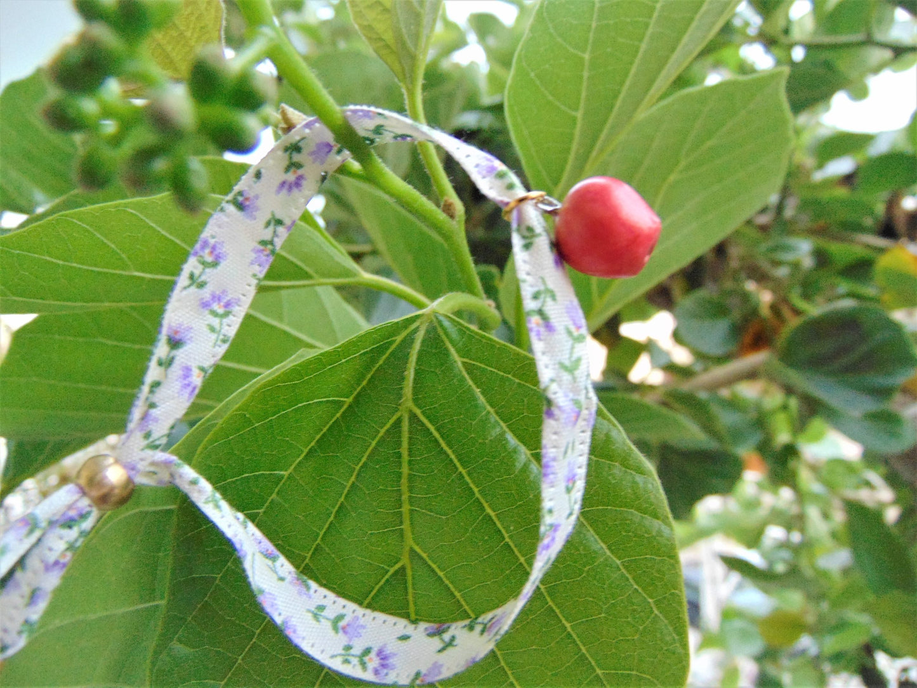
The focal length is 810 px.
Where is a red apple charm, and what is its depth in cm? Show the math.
Location: (606, 228)
Edge pixels: (563, 203), (648, 254)
Size in pixels = √((648 − 563)² + (254 − 203)²) = 99 px
Real size ≈ 1.2 cm
Distance = focal length × real size / size in pixels = 810 × 1.2 / 99 = 9.8 cm
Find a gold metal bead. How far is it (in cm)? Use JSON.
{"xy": [105, 482], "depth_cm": 10.1}
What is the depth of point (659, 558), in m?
0.107
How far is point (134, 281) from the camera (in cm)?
12.5
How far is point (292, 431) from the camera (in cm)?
11.2
